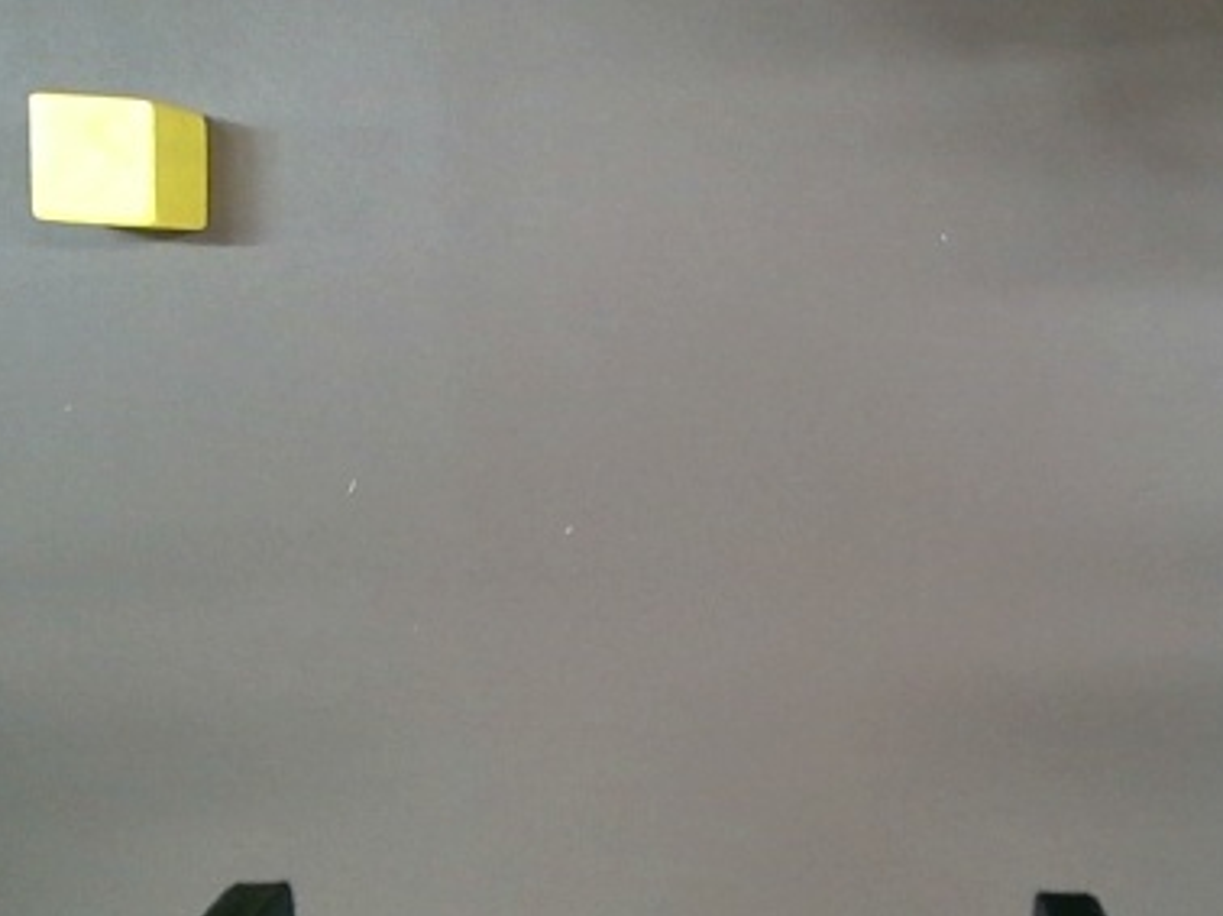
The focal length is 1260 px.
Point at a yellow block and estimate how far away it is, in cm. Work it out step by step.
Pixel: (114, 156)
Edge pixels: (114, 223), (121, 97)
Size in the image = sqrt((121 - 114)^2 + (223 - 97)^2) = 126 px
Real size: about 4.8 cm
Depth = focal length * real size / size in the image = 1260 * 4.8 / 126 = 48.0 cm
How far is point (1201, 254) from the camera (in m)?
0.533
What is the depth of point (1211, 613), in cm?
55.6
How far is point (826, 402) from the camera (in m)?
0.545
